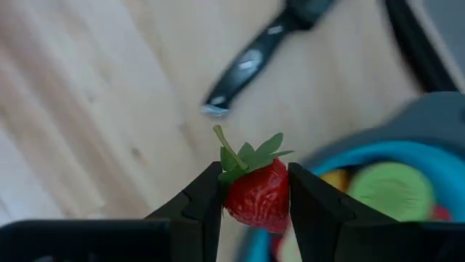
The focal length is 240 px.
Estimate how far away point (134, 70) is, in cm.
24.9
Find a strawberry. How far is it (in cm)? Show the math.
Location: (254, 175)
Endpoints: (219, 177), (288, 180)
Apparent size = √((288 - 219)² + (180 - 177)²) = 69 px
Actual size ≈ 2.8 cm
Distance = focal length × actual size / apparent size = 240 × 2.8 / 69 = 9.7 cm
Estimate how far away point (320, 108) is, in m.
0.210
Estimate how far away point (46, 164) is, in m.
0.250
